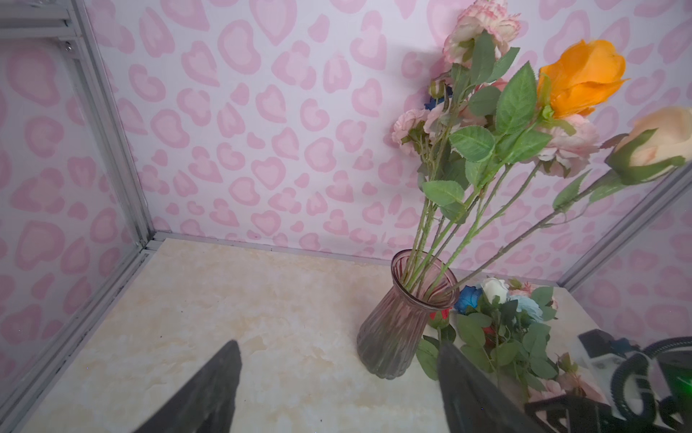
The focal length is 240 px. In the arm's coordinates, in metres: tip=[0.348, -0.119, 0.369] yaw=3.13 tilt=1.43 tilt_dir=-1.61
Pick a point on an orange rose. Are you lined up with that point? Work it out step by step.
Orange rose: pixel (582, 78)
Spot straight below the gripper: below the image
Error right in the image ≈ 0.209 m
Error up in the image ≈ 0.196 m
Image right, in the arm's axes = (cos(yaw), sin(yaw)) = (cos(3.13), sin(3.13)) = (-1.000, 0.012)
Image up, in the arm's axes = (-sin(yaw), cos(yaw)) = (-0.012, -1.000)
Move = error right * image right + error up * image up = 0.209 * (-1.000, 0.012) + 0.196 * (-0.012, -1.000) = (-0.211, -0.193) m
New position = tip + move = (0.348, -0.119) + (-0.211, -0.193) = (0.137, -0.312) m
Distance to move = sqrt((-0.211)^2 + (-0.193)^2) = 0.286 m
Lined up (within 0.02 m)? 0.286 >= 0.02, so no
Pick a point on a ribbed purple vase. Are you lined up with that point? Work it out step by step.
Ribbed purple vase: pixel (402, 329)
Spot straight below the gripper: below the image
Error right in the image ≈ 0.147 m
Error up in the image ≈ 0.159 m
Image right, in the arm's axes = (cos(yaw), sin(yaw)) = (cos(3.13), sin(3.13)) = (-1.000, 0.012)
Image up, in the arm's axes = (-sin(yaw), cos(yaw)) = (-0.012, -1.000)
Move = error right * image right + error up * image up = 0.147 * (-1.000, 0.012) + 0.159 * (-0.012, -1.000) = (-0.149, -0.157) m
New position = tip + move = (0.348, -0.119) + (-0.149, -0.157) = (0.199, -0.276) m
Distance to move = sqrt((-0.149)^2 + (-0.157)^2) = 0.216 m
Lined up (within 0.02 m)? 0.216 >= 0.02, so no
